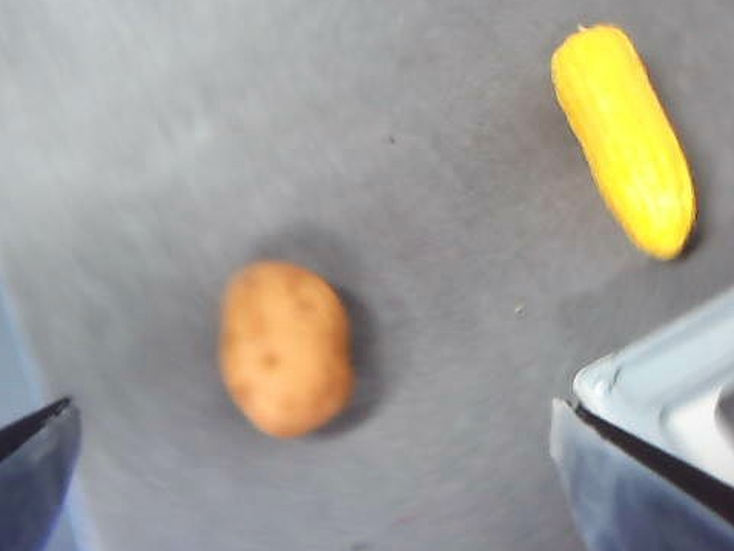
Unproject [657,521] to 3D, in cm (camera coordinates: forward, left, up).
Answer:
(10.2, -4.2, -3.5)

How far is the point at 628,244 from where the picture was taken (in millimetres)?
360

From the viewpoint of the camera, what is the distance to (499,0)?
435mm

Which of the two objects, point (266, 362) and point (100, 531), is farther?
point (100, 531)

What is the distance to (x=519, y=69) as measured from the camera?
0.412 metres

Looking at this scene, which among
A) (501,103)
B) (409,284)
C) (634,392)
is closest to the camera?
(634,392)

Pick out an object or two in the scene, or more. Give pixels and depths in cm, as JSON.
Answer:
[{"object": "potato", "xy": [284, 344], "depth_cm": 31.2}]

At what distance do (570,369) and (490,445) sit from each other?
0.054 m

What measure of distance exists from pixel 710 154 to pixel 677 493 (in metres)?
0.319

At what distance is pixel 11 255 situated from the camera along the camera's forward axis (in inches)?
16.41

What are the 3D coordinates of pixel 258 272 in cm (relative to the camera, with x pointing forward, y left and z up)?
(33.8, 5.3, 0.2)

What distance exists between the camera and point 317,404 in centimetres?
31.6

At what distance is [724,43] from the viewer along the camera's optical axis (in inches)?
15.57

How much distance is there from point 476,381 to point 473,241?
0.251ft

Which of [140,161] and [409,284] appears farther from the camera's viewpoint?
[140,161]

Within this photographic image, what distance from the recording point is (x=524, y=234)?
371mm

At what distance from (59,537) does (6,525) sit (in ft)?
0.947

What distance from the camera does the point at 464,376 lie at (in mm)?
347
